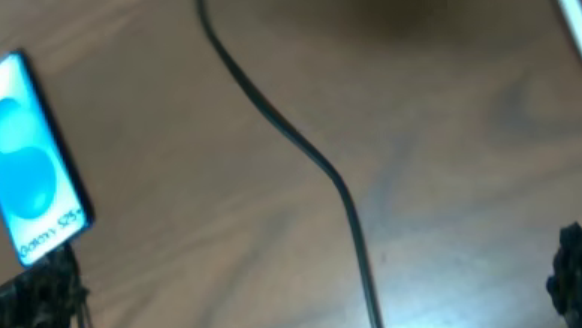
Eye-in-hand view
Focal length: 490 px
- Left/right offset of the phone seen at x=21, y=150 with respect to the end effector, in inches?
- Left 8.3 inches.
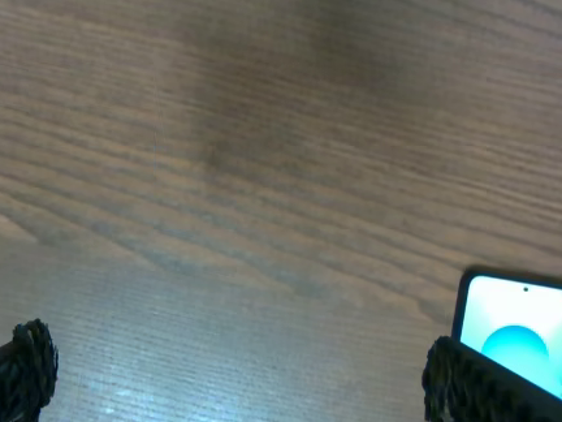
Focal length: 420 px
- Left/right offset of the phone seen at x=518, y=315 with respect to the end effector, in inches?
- Right 6.9 inches.
